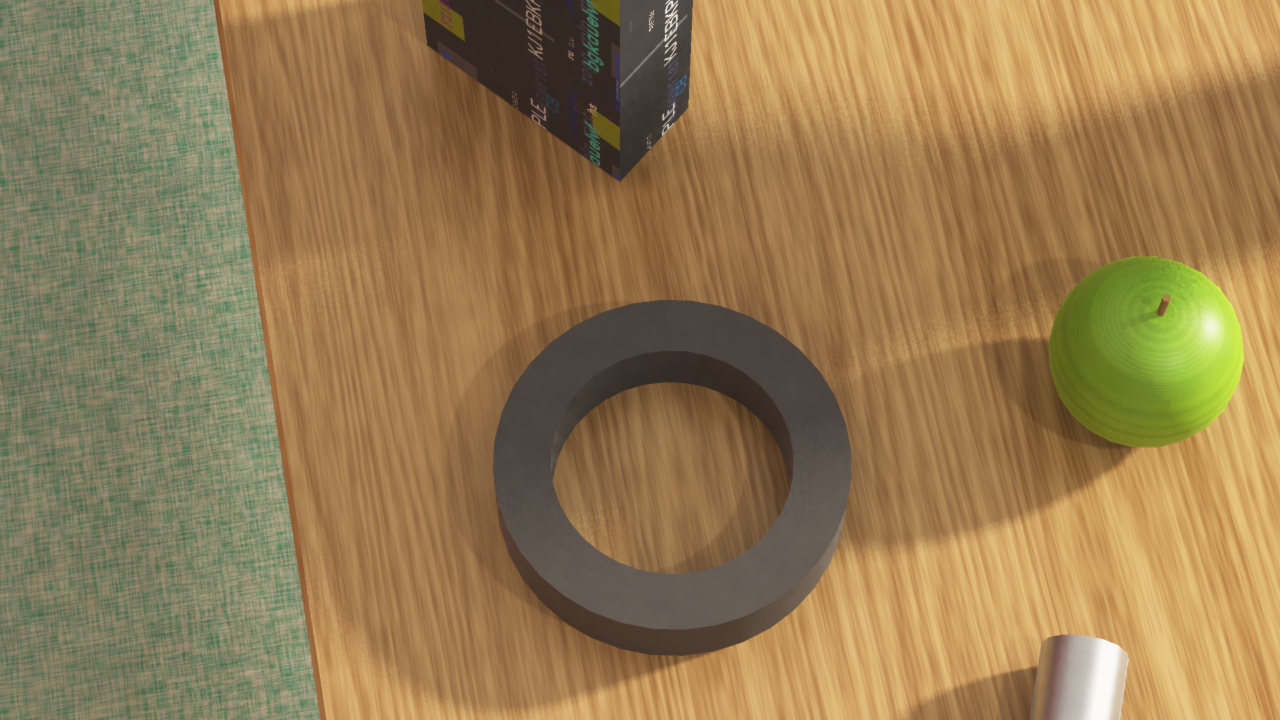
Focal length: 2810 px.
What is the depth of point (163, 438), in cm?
166.9
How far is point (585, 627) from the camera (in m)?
0.872
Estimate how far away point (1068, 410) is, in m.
0.912
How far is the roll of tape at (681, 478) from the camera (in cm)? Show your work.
True size: about 11.1 cm
Edge pixels: (494, 478), (850, 478)
Size in pixels = 850 - 494 = 356 px
Distance = focal length * true size / size in pixels = 2810 * 11.1 / 356 = 87.6 cm
